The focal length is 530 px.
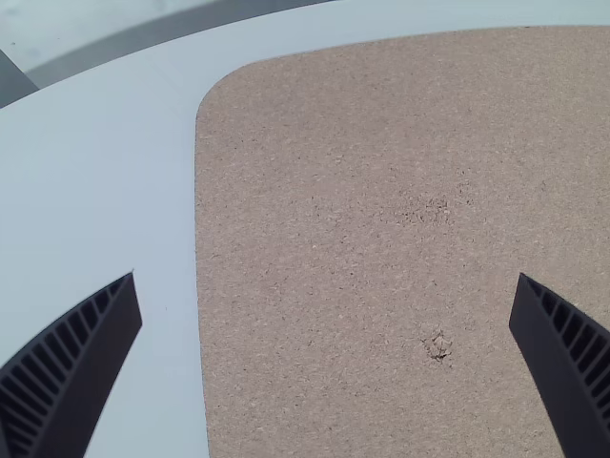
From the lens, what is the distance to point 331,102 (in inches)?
11.77

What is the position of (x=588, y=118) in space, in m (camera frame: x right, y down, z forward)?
(0.154, -0.071, 0.270)

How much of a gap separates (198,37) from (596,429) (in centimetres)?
34.3

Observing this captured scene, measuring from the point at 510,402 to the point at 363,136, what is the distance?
0.162 meters

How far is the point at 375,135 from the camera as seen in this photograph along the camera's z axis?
11.30 inches

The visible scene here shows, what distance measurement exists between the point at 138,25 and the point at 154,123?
450mm

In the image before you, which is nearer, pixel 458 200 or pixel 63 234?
pixel 458 200

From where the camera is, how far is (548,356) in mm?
107

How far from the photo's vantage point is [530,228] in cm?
25.5

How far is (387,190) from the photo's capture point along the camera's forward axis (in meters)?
0.275

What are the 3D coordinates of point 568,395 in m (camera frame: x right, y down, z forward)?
(0.050, 0.033, 0.095)

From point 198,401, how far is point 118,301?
16.0 cm

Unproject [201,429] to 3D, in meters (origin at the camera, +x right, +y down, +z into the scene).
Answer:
(-0.067, 0.100, 0.252)

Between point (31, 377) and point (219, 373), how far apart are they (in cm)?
18.4

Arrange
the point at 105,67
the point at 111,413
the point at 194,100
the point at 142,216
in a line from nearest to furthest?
the point at 111,413
the point at 142,216
the point at 194,100
the point at 105,67

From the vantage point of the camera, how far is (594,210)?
25.2 centimetres

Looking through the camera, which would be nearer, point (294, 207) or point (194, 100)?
point (294, 207)

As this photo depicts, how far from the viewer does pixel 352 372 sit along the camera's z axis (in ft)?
0.812

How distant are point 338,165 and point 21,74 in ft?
2.334

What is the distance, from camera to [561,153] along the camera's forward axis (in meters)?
0.266

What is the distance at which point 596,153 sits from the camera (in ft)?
0.860

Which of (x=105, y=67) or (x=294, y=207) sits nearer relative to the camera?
(x=294, y=207)

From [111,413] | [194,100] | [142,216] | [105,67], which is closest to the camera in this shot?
[111,413]
